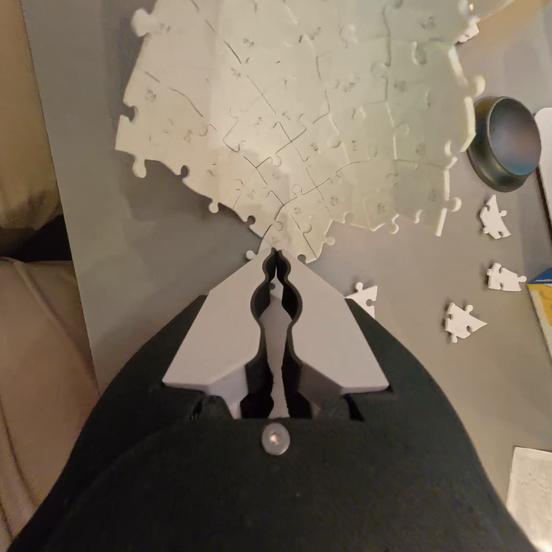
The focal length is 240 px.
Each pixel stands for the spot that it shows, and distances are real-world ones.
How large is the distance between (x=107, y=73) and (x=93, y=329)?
0.468ft

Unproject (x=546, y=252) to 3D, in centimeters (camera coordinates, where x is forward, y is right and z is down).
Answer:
(24.0, 27.4, -2.3)

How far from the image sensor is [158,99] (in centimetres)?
8.9

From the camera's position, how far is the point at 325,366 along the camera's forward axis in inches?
2.71

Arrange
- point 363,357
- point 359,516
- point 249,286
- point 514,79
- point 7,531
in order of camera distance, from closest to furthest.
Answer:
point 359,516, point 363,357, point 249,286, point 7,531, point 514,79

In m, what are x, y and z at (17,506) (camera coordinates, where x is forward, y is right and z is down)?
(0.136, -0.152, 0.136)

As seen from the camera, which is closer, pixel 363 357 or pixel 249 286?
pixel 363 357

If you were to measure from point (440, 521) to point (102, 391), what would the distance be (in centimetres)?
14.5

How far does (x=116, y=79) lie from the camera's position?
0.134m

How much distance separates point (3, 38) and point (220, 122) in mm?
194

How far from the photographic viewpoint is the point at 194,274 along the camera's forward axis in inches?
5.52

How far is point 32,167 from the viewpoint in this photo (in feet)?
0.611

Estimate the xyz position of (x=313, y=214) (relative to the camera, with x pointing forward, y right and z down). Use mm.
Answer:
(143, 23, -37)

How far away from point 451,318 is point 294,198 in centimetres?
16.7

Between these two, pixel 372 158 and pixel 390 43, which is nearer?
pixel 390 43

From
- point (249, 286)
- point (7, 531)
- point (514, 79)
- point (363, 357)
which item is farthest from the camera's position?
point (514, 79)

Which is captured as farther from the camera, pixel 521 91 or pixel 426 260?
pixel 521 91

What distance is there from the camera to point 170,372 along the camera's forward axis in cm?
6.6

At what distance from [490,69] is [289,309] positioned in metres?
0.319

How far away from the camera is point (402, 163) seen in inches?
3.96

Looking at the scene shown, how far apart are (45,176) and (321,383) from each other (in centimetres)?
27.0

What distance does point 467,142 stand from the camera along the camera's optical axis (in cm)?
8.1

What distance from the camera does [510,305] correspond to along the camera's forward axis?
0.220 m
